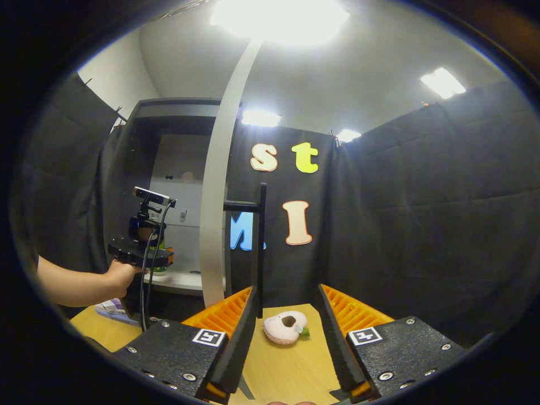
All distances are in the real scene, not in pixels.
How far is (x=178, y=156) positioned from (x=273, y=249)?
749 mm

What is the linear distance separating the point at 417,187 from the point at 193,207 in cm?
102.9

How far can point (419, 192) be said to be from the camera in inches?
25.16

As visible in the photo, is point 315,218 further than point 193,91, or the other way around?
point 193,91

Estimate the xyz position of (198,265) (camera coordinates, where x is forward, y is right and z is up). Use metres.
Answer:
(0.637, -0.290, -0.280)

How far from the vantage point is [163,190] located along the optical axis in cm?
68.3

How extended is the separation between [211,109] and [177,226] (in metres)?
0.534

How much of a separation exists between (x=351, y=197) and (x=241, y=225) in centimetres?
68.3

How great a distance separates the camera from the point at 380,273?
706mm

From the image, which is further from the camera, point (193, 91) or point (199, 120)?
point (193, 91)

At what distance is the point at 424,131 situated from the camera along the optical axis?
0.635m

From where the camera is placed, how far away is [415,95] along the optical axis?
1134 mm

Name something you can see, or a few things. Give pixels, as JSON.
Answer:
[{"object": "cabinet door", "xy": [214, 185]}]

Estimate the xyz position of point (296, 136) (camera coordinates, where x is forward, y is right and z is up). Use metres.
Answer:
(1.239, 0.188, 0.549)

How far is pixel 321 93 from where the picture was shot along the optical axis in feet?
5.164

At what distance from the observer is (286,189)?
1.110 metres

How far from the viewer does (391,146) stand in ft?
2.745

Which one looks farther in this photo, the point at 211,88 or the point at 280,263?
the point at 211,88
